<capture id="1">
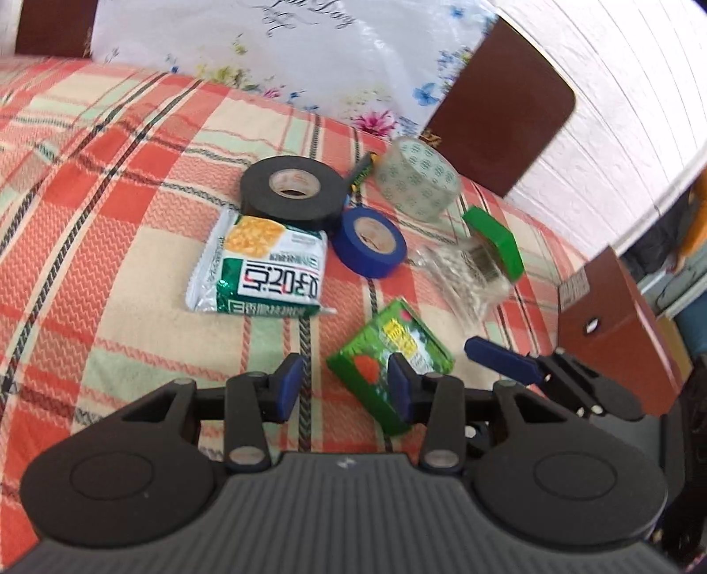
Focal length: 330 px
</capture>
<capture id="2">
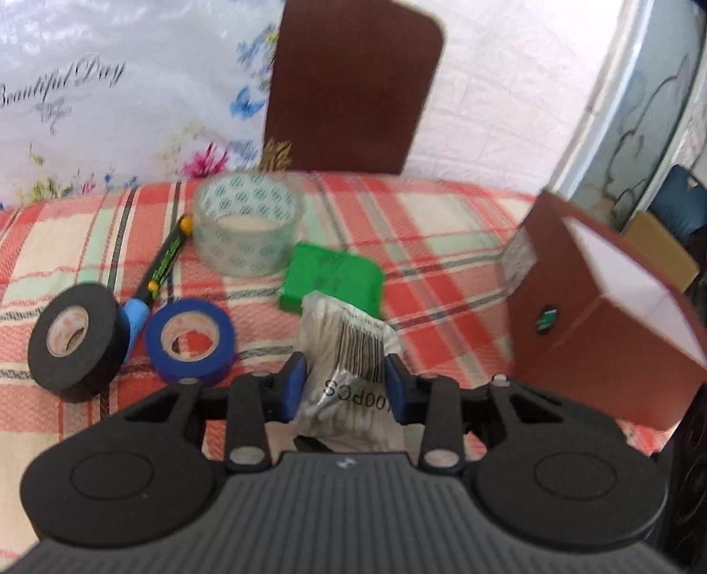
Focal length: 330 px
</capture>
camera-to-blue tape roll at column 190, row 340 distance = 0.193 meters.
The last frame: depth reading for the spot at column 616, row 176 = 0.767 meters.
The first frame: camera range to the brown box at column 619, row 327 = 0.233 meters.
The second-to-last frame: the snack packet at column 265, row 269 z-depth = 0.168 meters.
